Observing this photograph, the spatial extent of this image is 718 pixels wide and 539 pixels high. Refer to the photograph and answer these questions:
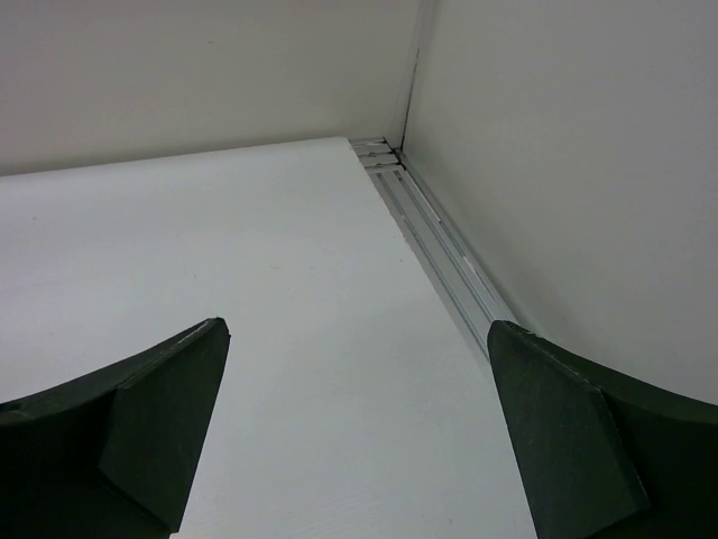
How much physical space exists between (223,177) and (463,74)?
356mm

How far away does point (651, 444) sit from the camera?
6.6 centimetres

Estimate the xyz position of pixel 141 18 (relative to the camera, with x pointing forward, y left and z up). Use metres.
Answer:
(0.497, 0.243, 0.283)

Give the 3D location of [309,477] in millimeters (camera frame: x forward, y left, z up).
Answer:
(381, 40, -182)

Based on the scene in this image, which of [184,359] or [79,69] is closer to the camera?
[184,359]

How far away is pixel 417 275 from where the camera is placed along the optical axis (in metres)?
0.543

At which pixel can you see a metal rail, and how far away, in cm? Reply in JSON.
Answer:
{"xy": [438, 236], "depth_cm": 62.2}

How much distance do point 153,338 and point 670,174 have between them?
505mm

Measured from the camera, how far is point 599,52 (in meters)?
0.408

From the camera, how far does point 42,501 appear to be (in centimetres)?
6.5

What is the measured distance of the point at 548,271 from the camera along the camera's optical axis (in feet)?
1.739

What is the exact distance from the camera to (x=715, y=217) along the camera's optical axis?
0.351 m

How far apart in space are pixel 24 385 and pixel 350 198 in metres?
0.423

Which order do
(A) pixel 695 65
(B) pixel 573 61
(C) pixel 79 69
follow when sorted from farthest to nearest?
1. (C) pixel 79 69
2. (B) pixel 573 61
3. (A) pixel 695 65

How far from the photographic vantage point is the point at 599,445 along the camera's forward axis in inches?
3.16

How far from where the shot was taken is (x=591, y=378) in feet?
0.296

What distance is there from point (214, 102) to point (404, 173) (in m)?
0.298

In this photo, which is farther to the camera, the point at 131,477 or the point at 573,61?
the point at 573,61
